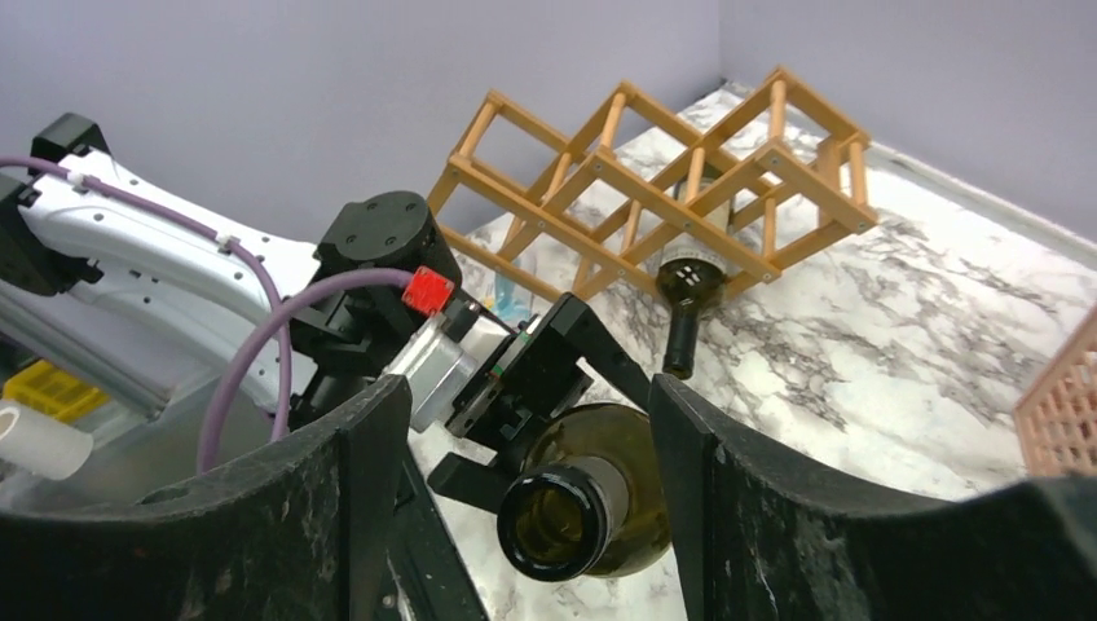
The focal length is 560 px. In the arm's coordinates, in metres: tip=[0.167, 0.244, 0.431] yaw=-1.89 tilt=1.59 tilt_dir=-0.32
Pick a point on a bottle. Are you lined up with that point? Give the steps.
Bottle: at (581, 523)
Where the gripper would land if it went straight down: below the image
Gap right in the image: about 0.008 m
Gap up in the image: about -0.028 m (measured in the arm's xy plane; from this camera angle, the point appears above the landing spot)
Image right, in the arm's axes = (cos(yaw), sin(yaw)) = (cos(-1.89), sin(-1.89)) = (-0.314, -0.949)
Image up, in the arm's axes = (-sin(yaw), cos(yaw)) = (0.949, -0.314)
Move = gap right * image right + gap up * image up = 0.008 * (-0.314, -0.949) + (-0.028) * (0.949, -0.314) = (-0.029, 0.001) m
Goal = tip + move = (0.167, 0.244) + (-0.029, 0.001) = (0.138, 0.245) m
Length of the move = sqrt((-0.029)^2 + 0.001^2) = 0.029 m
Lined up (within 0.02 m)? 0.029 >= 0.02, so no
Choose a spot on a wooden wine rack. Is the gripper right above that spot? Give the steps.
Wooden wine rack: at (851, 219)
Where the gripper would land if it went straight down: below the image
Gap right in the image: about 0.218 m
Gap up in the image: about 0.300 m
Image right, in the arm's axes = (cos(yaw), sin(yaw)) = (cos(-1.89), sin(-1.89)) = (-0.314, -0.949)
Image up, in the arm's axes = (-sin(yaw), cos(yaw)) = (0.949, -0.314)
Move = gap right * image right + gap up * image up = 0.218 * (-0.314, -0.949) + 0.300 * (0.949, -0.314) = (0.216, -0.301) m
Goal = tip + move = (0.167, 0.244) + (0.216, -0.301) = (0.383, -0.057) m
Length of the move = sqrt(0.216^2 + (-0.301)^2) = 0.370 m
Lined up (within 0.02 m)? 0.370 >= 0.02, so no
